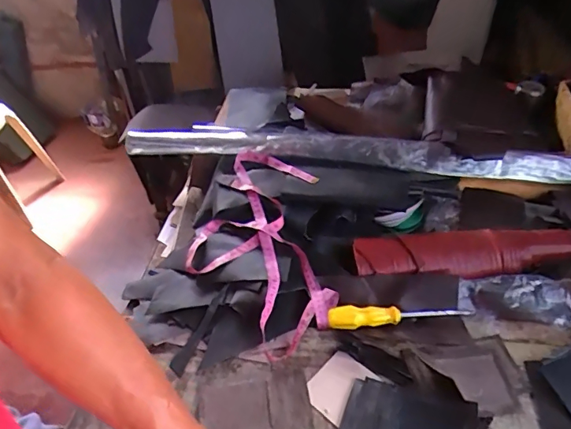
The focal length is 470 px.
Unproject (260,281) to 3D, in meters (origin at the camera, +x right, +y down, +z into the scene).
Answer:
(-0.034, 0.092, 0.643)

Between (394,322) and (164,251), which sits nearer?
(394,322)

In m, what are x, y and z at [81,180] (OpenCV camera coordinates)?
(-1.065, -0.175, 2.463)

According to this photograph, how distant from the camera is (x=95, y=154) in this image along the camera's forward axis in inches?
102.35

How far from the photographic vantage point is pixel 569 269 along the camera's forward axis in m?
0.668

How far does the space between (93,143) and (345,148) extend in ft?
7.084

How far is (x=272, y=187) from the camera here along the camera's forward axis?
0.770 meters

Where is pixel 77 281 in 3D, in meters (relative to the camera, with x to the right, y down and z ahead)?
(-0.170, 0.055, 0.387)

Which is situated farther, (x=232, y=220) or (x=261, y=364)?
(x=232, y=220)

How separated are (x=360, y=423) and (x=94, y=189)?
2.210 m

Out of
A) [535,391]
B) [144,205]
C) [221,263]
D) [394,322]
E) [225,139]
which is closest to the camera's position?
[535,391]

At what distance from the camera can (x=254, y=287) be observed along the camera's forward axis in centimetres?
64.4

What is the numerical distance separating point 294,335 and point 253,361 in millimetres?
60

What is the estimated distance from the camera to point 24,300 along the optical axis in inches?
14.18

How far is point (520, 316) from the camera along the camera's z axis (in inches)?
24.53

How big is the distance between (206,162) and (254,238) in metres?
0.264

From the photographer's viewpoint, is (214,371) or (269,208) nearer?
(214,371)

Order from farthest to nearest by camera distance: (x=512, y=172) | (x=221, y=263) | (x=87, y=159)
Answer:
(x=87, y=159)
(x=512, y=172)
(x=221, y=263)

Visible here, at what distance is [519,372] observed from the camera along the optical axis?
1.840 feet

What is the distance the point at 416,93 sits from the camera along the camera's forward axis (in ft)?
3.409

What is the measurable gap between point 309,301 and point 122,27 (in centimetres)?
145.4

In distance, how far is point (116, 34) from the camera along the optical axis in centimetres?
172.1

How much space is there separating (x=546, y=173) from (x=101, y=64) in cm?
168.8
